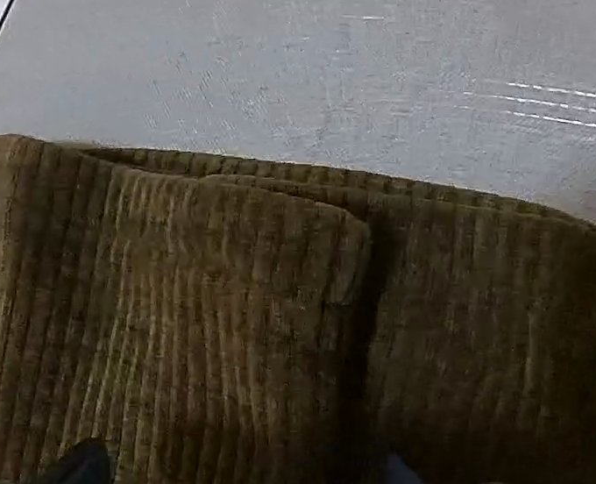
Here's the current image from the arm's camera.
Q1. Distance of the surface at [374, 21] relative to the surface at [29, 181]?
A1. My estimate is 11.8 cm.

Q2. From where this photo was taken, how far away is the surface at [29, 181]?
A2. 17.9 cm, roughly.

Q3. From the camera, how far is the surface at [490, 61]?
A3. Around 18.3 cm.

Q4. how far is the surface at [490, 61] from the surface at [351, 311] in real life
A4. I get 9.1 cm.

